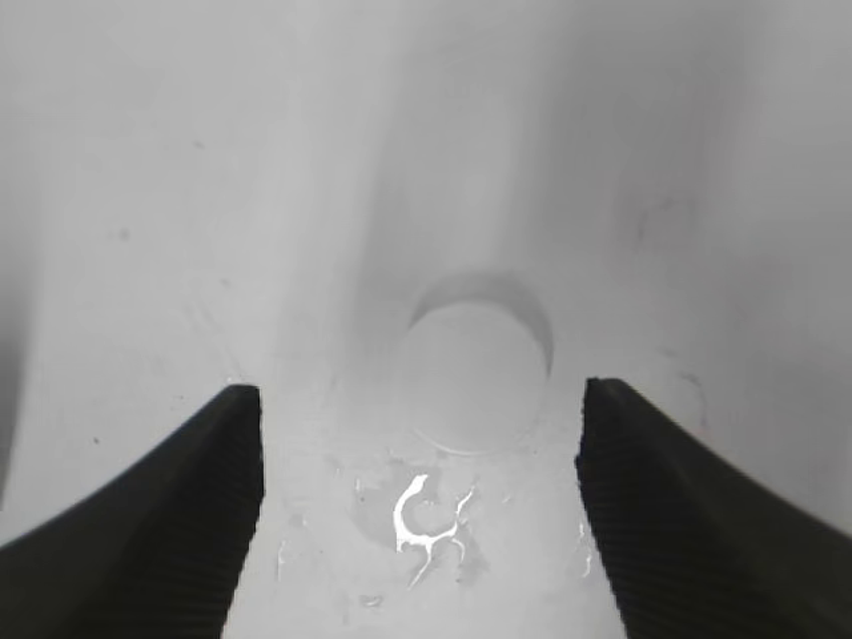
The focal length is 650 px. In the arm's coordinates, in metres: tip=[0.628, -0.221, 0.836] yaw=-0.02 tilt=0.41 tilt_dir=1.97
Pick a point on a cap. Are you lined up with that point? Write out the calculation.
Cap: at (475, 377)
Going straight down, the gripper lands at: (453, 382)
Offset right in the image ≈ 0.006 m
Offset up in the image ≈ 0.002 m
Image right, in the arm's axes = (cos(yaw), sin(yaw)) = (cos(-0.02), sin(-0.02)) = (1.000, -0.020)
Image up, in the arm's axes = (-sin(yaw), cos(yaw)) = (0.020, 1.000)
Move = offset right * image right + offset up * image up = 0.006 * (1.000, -0.020) + 0.002 * (0.020, 1.000) = (0.006, 0.002) m
Goal = tip + move = (0.628, -0.221) + (0.006, 0.002) = (0.634, -0.219) m
Length of the move = sqrt(0.006^2 + 0.002^2) = 0.006 m
Lined up (within 0.02 m)? 0.006 < 0.02, so yes
